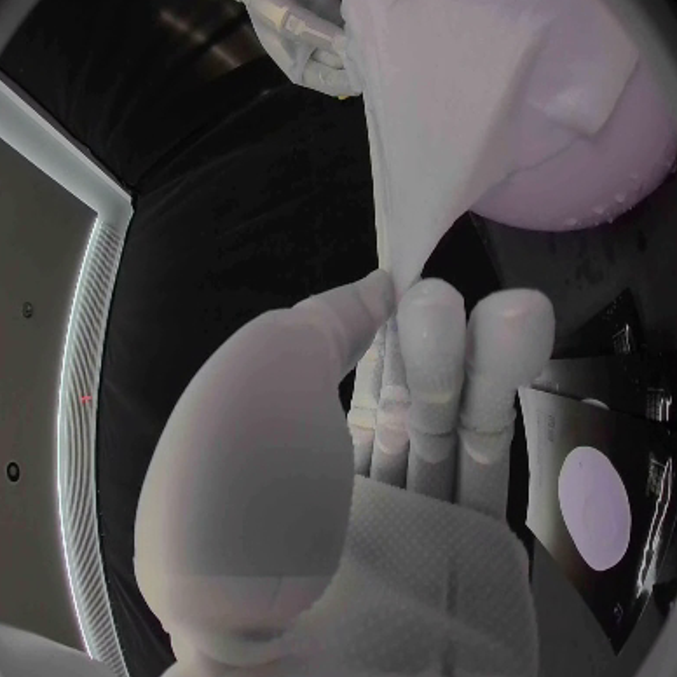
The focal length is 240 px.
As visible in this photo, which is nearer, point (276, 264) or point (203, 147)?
point (276, 264)

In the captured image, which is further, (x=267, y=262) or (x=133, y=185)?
(x=133, y=185)

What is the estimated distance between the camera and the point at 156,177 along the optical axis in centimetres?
99.5

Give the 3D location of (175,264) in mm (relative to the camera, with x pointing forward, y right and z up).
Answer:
(798, -642, 252)

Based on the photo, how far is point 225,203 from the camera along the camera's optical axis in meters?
0.783

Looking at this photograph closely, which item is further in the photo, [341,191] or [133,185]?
[133,185]

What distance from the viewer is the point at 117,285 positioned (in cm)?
92.3

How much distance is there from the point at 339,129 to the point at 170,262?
76.5 centimetres

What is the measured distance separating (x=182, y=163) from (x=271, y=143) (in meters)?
0.568

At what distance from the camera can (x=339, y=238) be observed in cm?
62.8

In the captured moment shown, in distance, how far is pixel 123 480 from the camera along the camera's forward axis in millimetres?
676

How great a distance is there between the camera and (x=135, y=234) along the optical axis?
3.171 feet

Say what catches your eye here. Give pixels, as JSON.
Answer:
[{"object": "balloon", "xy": [599, 156]}, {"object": "mask", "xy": [424, 140]}]

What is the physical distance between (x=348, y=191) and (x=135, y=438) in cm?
106.2

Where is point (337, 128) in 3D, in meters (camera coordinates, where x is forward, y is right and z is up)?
(0.716, 0.005, 0.587)

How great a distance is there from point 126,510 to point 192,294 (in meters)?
0.812

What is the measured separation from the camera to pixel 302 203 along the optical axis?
0.684 metres

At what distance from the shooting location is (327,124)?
2.403ft
